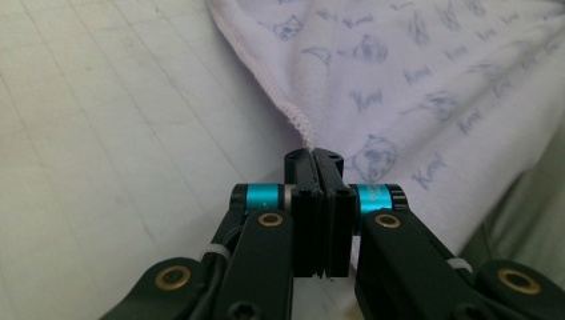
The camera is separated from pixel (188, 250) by 102 mm.
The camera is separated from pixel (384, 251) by 62 mm.
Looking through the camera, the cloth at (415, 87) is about 191 mm away.
